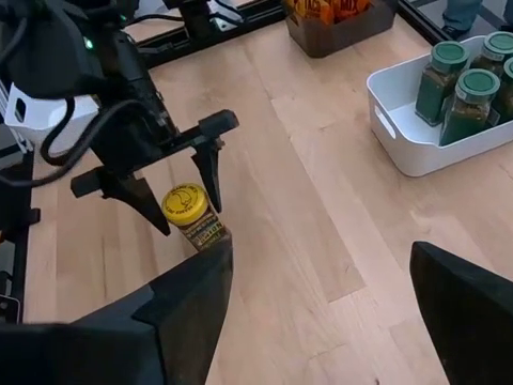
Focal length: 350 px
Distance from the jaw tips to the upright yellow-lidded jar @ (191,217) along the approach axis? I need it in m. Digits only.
0.233
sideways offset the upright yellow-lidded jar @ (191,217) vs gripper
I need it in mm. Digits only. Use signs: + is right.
-111
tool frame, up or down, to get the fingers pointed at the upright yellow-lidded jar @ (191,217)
down
